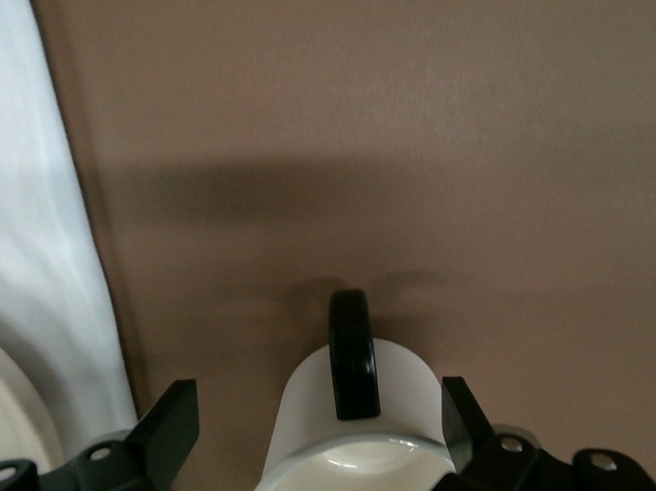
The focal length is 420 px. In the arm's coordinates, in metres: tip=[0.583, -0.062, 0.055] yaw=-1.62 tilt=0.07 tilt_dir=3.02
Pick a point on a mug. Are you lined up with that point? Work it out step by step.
Mug: at (356, 428)
Going straight down, the gripper lands at: (326, 324)
Error right in the picture ~ 0.013 m
Error up in the picture ~ -0.009 m
Picture right, in the arm's axes = (cos(yaw), sin(yaw)) = (cos(-1.62), sin(-1.62)) = (-0.049, -0.999)
Picture up, in the arm's axes = (-sin(yaw), cos(yaw)) = (0.999, -0.049)
Move = error right * picture right + error up * picture up = 0.013 * (-0.049, -0.999) + (-0.009) * (0.999, -0.049) = (-0.010, -0.013) m
Target = tip + move = (0.583, -0.062) + (-0.010, -0.013) = (0.573, -0.075) m
Distance to move = sqrt((-0.010)**2 + (-0.013)**2) = 0.016 m
Lined up (within 0.02 m)? 0.016 < 0.02, so yes
